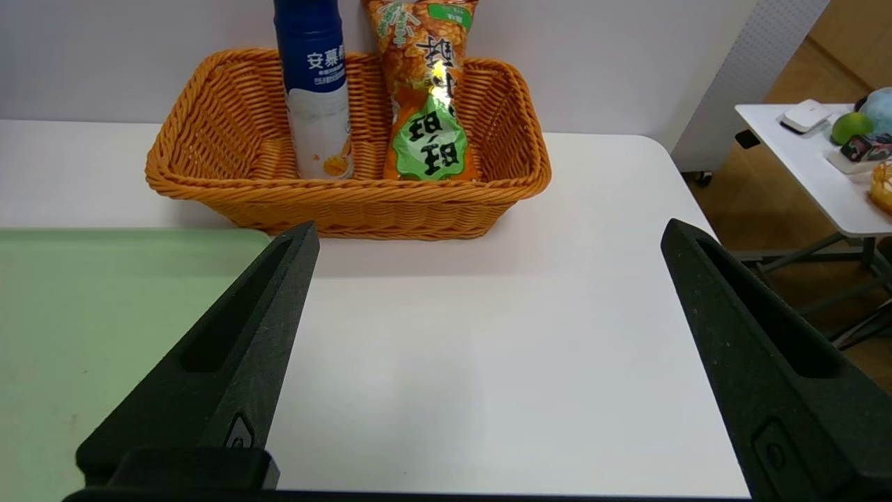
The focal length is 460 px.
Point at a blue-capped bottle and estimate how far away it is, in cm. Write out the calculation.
Position in the image: (311, 42)
Opposite edges: (285, 91), (346, 85)
Size in pixels = √((346 − 285)² + (91 − 85)²) = 61 px
Real size ≈ 4.5 cm
Depth = focal length × real size ÷ size in pixels = 460 × 4.5 ÷ 61 = 33.9 cm
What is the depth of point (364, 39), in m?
0.421
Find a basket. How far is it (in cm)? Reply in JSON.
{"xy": [221, 154], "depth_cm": 39.5}
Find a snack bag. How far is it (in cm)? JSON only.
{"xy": [419, 28], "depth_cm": 36.7}
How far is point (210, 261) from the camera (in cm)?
36.9
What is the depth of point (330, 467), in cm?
27.6
